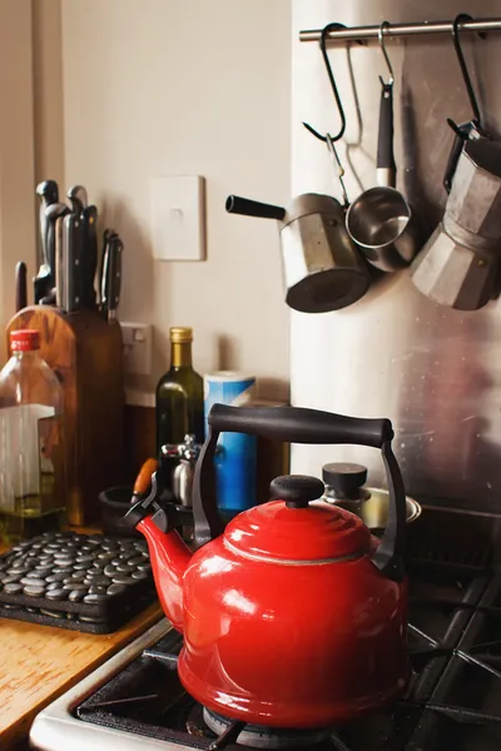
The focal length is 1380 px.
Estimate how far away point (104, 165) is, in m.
1.580
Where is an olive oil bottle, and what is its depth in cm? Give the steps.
Position in the image: (179, 394)
Endpoints: (164, 477), (183, 327)
Span in pixels = √((183 − 164)² + (477 − 327)²) = 151 px
Real span ≈ 16.5 cm
Depth = focal length × real span ÷ span in pixels = 1380 × 16.5 ÷ 151 = 150.8 cm
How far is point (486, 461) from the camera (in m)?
1.377
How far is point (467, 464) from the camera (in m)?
1.385
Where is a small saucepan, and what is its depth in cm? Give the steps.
Position in the image: (383, 202)
Endpoints: (383, 21), (383, 269)
Span in pixels = 269 − 21 = 248 px
Real span ≈ 24.4 cm
Depth = focal length × real span ÷ span in pixels = 1380 × 24.4 ÷ 248 = 135.8 cm
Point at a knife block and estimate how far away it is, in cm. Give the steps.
Position in the image: (84, 398)
Endpoints: (72, 313), (97, 518)
Span in pixels = √((97 − 72)² + (518 − 313)²) = 207 px
Real span ≈ 22.5 cm
Depth = focal length × real span ÷ span in pixels = 1380 × 22.5 ÷ 207 = 150.0 cm
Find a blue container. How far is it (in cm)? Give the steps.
Position in the image: (233, 443)
Endpoints: (227, 371), (237, 512)
Span in pixels = √((237 − 227)² + (512 − 371)²) = 141 px
Real span ≈ 15.0 cm
Depth = focal length × real span ÷ span in pixels = 1380 × 15.0 ÷ 141 = 146.8 cm
